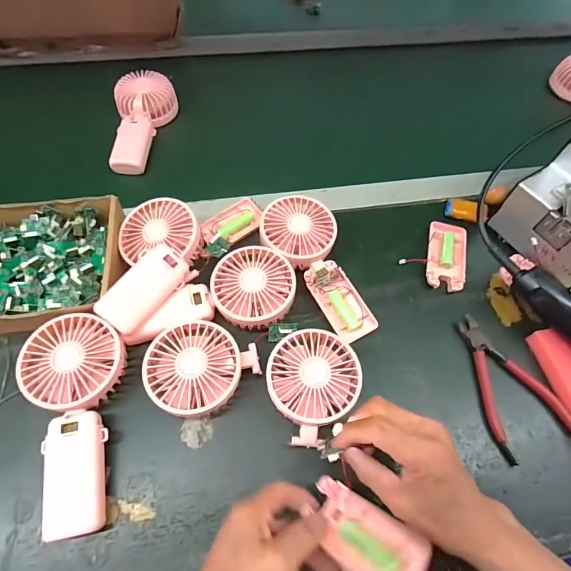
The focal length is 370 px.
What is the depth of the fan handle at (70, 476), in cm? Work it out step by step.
Edge pixels: (74, 410), (74, 537)
True size ≈ 11.0 cm
Apparent size = 537 − 410 = 127 px
Depth = focal length × true size / apparent size = 370 × 11.0 / 127 = 32.0 cm
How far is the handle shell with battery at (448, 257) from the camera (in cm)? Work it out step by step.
Edge pixels: (454, 225), (448, 292)
True size ≈ 8.5 cm
Apparent size = √((454 − 448)² + (292 − 225)²) = 67 px
Depth = focal length × true size / apparent size = 370 × 8.5 / 67 = 46.9 cm
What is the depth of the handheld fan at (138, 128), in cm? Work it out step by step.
Edge pixels: (148, 70), (140, 175)
True size ≈ 15.1 cm
Apparent size = √((148 − 140)² + (175 − 70)²) = 105 px
Depth = focal length × true size / apparent size = 370 × 15.1 / 105 = 53.2 cm
